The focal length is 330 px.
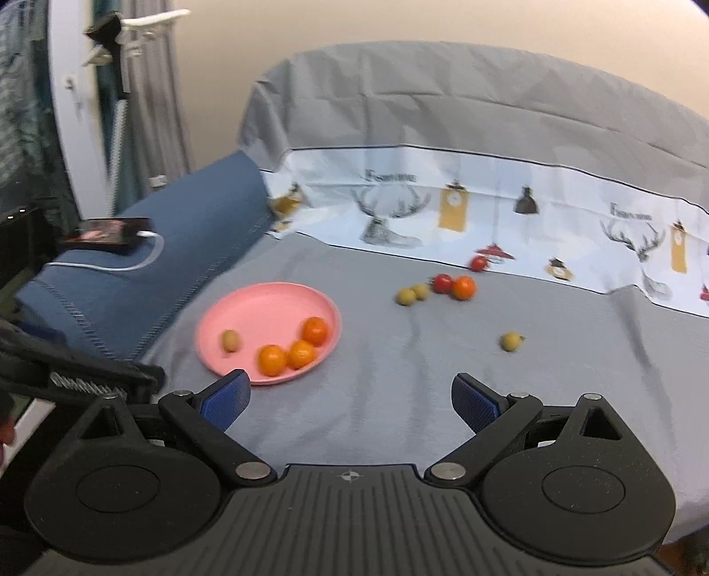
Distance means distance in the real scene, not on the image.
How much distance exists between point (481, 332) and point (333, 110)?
57.9 cm

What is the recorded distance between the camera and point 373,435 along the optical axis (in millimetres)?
329

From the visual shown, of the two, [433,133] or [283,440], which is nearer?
[283,440]

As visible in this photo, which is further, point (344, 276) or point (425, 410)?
point (344, 276)

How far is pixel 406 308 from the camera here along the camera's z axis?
502 mm

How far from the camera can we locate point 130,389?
0.388 ft

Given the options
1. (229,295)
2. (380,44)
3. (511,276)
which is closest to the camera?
(229,295)

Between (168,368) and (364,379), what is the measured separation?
0.25 m

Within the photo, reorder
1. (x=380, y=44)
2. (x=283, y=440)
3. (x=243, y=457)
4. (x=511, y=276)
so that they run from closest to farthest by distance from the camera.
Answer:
1. (x=243, y=457)
2. (x=283, y=440)
3. (x=511, y=276)
4. (x=380, y=44)

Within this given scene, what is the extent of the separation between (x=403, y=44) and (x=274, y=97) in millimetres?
334

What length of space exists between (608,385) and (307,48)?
3.356 feet

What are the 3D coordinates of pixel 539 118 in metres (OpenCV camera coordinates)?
(0.422, -0.402, 0.578)

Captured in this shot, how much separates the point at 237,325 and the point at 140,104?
2.363ft

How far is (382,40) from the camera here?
66.8 cm

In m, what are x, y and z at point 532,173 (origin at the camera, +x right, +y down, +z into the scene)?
(0.401, -0.275, 0.623)

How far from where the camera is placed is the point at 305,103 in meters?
0.68

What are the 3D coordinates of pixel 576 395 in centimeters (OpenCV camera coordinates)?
(28.5, 12.4, 33.7)

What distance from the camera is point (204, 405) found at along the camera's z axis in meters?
0.09

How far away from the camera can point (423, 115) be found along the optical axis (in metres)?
0.64

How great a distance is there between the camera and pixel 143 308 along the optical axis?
385 millimetres

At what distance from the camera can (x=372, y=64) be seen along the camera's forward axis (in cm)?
62.1

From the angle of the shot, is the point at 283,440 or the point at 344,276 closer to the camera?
the point at 283,440

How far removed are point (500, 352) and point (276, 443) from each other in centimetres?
30.5
